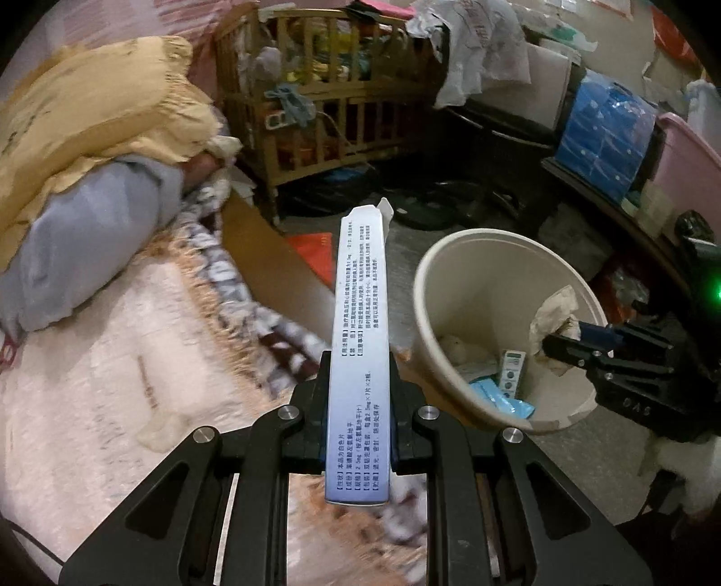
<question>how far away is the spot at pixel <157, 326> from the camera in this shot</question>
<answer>8.8 in.</answer>
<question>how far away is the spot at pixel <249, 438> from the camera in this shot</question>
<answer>2.6 in.</answer>
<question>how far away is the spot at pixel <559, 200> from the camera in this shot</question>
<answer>29.2 in.</answer>
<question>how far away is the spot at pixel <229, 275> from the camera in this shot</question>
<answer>10.3 in.</answer>
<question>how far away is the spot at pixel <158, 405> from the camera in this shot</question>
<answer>7.1 in.</answer>
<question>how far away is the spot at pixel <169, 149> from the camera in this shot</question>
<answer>9.5 in.</answer>
